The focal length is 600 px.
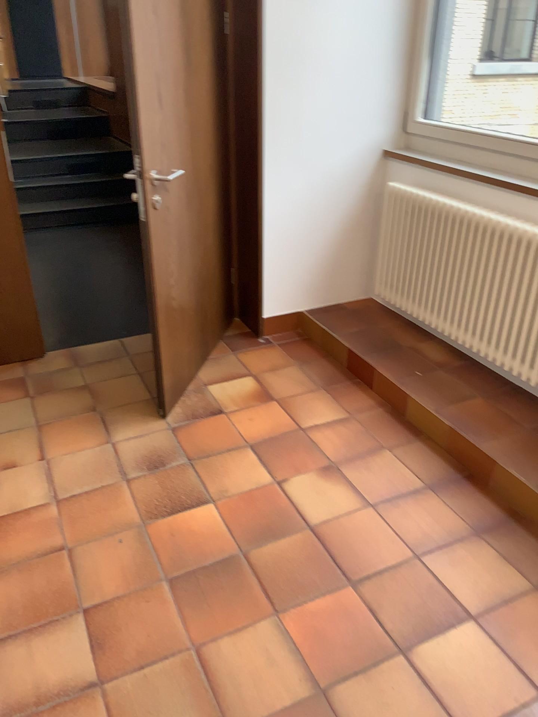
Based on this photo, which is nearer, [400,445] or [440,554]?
[440,554]

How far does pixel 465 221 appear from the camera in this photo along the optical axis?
2.54 metres

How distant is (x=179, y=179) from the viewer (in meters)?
2.34

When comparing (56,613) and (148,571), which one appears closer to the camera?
(56,613)

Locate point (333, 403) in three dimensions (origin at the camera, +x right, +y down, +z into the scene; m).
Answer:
(0.30, 0.24, 2.71)

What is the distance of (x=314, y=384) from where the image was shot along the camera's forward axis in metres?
2.86

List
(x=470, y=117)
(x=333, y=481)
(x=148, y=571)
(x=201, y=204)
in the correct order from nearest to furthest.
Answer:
(x=148, y=571) → (x=333, y=481) → (x=201, y=204) → (x=470, y=117)

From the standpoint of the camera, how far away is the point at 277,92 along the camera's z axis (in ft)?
9.02

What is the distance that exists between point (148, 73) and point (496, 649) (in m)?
2.12

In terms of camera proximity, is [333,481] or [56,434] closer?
[333,481]

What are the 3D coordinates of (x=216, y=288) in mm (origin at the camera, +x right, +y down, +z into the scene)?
(-272, -324, 3109)

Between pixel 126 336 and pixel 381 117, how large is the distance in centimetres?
177

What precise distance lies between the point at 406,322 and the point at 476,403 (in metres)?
0.75

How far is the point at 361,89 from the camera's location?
9.59 ft

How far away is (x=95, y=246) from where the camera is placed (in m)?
4.67

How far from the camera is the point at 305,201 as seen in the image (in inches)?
120

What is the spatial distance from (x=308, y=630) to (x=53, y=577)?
78cm

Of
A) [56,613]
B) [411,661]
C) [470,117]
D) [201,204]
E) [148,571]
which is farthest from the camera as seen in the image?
[470,117]

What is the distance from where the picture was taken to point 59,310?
3.51 meters

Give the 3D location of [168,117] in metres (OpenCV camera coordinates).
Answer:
(-0.37, -0.86, 2.19)

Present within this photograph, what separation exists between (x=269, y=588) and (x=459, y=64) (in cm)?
270

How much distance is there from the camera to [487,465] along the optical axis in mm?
2156

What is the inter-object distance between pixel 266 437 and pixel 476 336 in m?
1.02
